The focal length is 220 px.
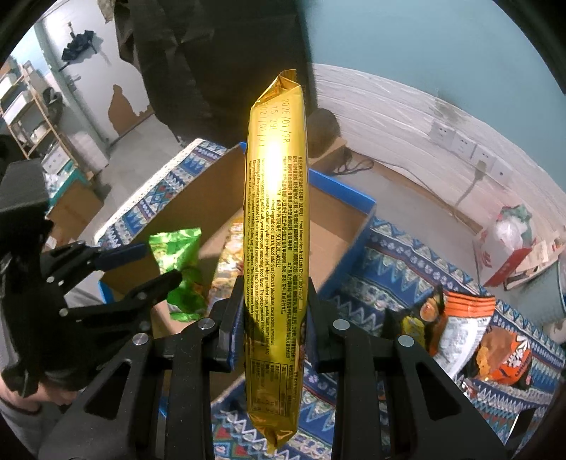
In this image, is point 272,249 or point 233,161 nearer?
point 272,249

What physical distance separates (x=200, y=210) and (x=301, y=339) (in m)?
0.276

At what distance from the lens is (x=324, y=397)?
0.193 m

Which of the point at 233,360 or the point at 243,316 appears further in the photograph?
the point at 243,316

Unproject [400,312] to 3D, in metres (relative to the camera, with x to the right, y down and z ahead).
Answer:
(0.150, 0.099, 0.214)

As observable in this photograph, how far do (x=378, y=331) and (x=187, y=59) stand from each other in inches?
27.16

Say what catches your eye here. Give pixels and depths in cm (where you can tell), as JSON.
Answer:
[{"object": "long gold packet", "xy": [276, 198], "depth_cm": 9.6}, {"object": "green packet", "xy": [177, 248], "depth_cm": 26.2}, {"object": "red-and-white bag", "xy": [506, 244]}]

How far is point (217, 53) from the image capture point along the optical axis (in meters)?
0.442

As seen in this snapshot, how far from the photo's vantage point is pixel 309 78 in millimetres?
711

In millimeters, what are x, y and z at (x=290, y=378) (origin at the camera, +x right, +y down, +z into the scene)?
(8, 71, 86)

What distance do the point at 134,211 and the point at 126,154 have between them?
151.5 cm

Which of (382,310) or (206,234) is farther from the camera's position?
(206,234)

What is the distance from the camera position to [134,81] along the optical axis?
5.035 feet

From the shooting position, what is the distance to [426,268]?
24.6 centimetres

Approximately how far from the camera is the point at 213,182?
1.039 feet

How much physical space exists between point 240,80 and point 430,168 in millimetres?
726

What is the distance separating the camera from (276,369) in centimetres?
8.7

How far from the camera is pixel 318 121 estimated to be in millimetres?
773
